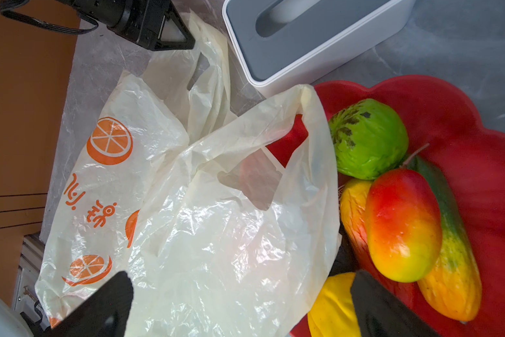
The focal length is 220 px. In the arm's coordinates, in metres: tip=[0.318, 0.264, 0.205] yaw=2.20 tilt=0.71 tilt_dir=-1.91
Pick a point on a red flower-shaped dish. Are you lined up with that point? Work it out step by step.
Red flower-shaped dish: at (503, 180)
Where the gripper would land if it went straight down: (283, 243)
Error right in the image ≈ 0.155 m
Error up in the image ≈ 0.040 m
Image right, in the arm's axes = (cos(yaw), sin(yaw)) = (cos(2.20), sin(2.20)) = (-0.589, 0.808)
Image up, in the arm's axes = (-sin(yaw), cos(yaw)) = (-0.808, -0.589)
Move = error right × image right + error up × image up = 0.155 × (-0.589, 0.808) + 0.040 × (-0.808, -0.589) = (-0.124, 0.102) m
New position = tip + move = (0.318, 0.264) + (-0.124, 0.102) = (0.194, 0.366) m
Distance to move = √((-0.124)² + 0.102²) = 0.161 m
Lined up (within 0.02 m)? 0.161 ≥ 0.02, so no
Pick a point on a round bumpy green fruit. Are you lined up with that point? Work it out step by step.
Round bumpy green fruit: at (367, 128)
Where the gripper would land if it went straight down: (283, 243)
Error right in the image ≈ 0.058 m
Error up in the image ≈ 0.080 m
Image right, in the arm's axes = (cos(yaw), sin(yaw)) = (cos(2.20), sin(2.20)) = (-0.589, 0.808)
Image up, in the arm's axes = (-sin(yaw), cos(yaw)) = (-0.808, -0.589)
Move = error right × image right + error up × image up = 0.058 × (-0.589, 0.808) + 0.080 × (-0.808, -0.589) = (-0.099, 0.000) m
New position = tip + move = (0.318, 0.264) + (-0.099, 0.000) = (0.219, 0.264) m
Distance to move = √((-0.099)² + 0.000²) = 0.099 m
Lined up (within 0.02 m)? 0.099 ≥ 0.02, so no
